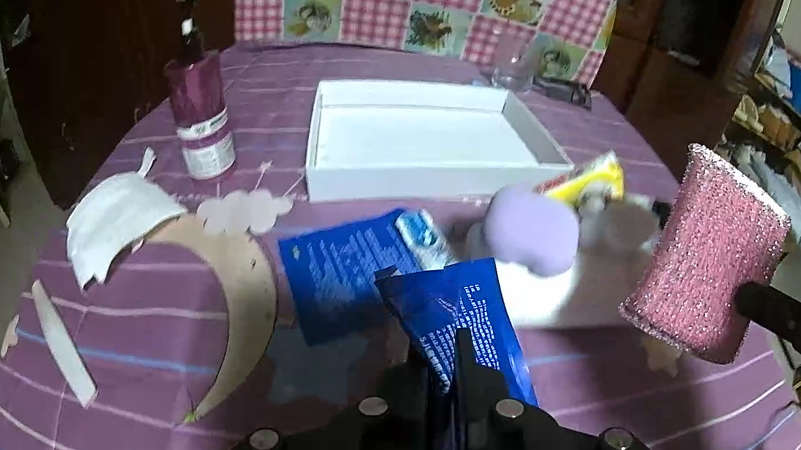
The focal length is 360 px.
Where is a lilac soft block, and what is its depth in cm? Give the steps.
Pixel: (532, 230)
Edge pixels: (486, 213), (576, 248)
Span in pixels = sqrt((576 - 486)^2 + (248 - 213)^2) = 97 px
True span: about 6.1 cm
Depth = focal length * true span / span in pixels = 360 * 6.1 / 97 = 22.6 cm
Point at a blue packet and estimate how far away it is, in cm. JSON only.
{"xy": [460, 295], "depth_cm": 11.7}
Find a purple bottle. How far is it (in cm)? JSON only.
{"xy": [194, 76], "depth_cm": 22.6}
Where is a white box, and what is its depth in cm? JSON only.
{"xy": [380, 139], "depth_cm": 39.3}
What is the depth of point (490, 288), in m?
0.126
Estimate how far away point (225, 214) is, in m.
0.282
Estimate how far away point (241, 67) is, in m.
0.512
